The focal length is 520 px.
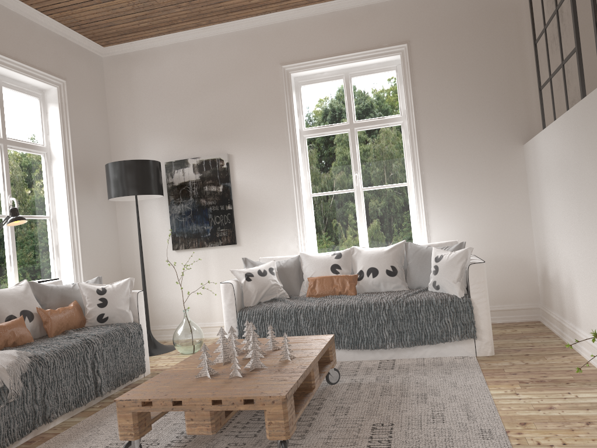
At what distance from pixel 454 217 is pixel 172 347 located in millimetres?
2863

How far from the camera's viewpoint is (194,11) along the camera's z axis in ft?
15.7

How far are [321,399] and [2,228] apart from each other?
272 cm

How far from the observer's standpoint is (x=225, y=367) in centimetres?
263

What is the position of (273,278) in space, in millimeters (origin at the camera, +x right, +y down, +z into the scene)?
(-203, 437, 4144)

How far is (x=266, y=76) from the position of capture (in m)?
5.07

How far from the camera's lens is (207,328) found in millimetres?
5204

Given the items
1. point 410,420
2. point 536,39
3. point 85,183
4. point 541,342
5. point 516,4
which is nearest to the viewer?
point 410,420

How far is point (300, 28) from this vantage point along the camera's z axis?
499cm

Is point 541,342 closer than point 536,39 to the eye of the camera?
Yes

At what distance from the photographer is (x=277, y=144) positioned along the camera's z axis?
5.04 meters

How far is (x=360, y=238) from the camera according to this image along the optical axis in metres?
5.04

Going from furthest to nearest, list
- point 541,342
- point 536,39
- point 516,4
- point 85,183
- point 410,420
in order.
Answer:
1. point 85,183
2. point 516,4
3. point 536,39
4. point 541,342
5. point 410,420

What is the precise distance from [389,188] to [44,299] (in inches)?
123

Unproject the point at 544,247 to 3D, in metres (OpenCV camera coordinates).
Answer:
(1.96, 0.19, 4.12)

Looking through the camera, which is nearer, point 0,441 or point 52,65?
point 0,441

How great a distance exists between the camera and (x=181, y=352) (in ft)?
14.8

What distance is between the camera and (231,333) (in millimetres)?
2929

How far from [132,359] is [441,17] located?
3.89m

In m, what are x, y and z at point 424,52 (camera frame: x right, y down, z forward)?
(1.15, -1.57, 4.72)

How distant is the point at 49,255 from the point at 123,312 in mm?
1417

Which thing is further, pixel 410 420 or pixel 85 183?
pixel 85 183

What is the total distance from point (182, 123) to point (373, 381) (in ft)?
10.9
